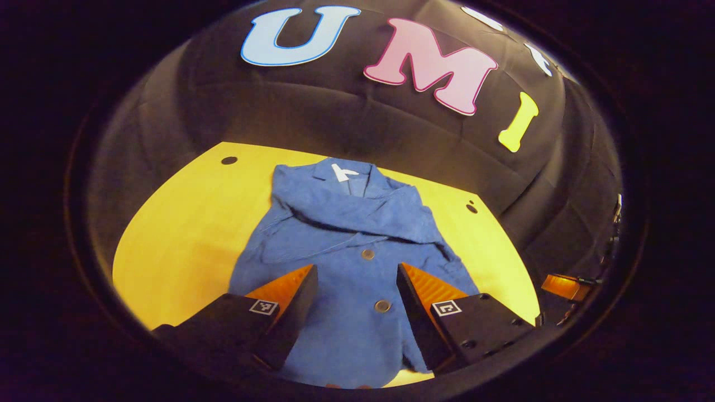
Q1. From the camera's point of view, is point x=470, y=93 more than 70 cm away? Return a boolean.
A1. False

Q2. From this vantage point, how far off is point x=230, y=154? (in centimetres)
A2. 46.3 cm.

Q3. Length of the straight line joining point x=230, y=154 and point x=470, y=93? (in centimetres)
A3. 79.1 cm.

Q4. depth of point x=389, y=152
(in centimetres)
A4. 57.3 cm.

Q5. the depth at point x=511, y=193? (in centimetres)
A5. 69.1 cm.

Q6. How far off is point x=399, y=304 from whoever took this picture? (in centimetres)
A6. 22.4 cm.

